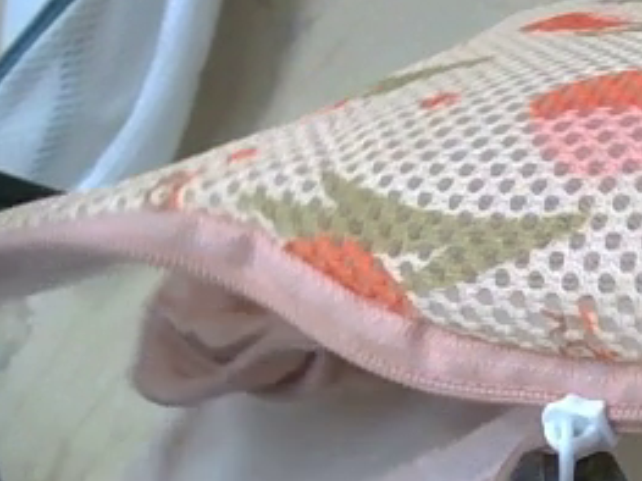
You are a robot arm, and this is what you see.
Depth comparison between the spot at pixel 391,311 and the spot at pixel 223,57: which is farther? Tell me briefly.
Looks like the spot at pixel 223,57.
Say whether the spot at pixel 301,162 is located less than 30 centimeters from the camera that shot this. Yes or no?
yes
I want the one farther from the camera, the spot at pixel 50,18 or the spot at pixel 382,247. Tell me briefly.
Farther: the spot at pixel 50,18
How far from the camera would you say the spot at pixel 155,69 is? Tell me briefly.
Roughly 41.1 centimeters.
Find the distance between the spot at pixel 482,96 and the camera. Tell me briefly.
Around 16.5 centimeters.
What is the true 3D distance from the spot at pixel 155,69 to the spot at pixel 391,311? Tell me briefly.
Around 28.1 centimeters.
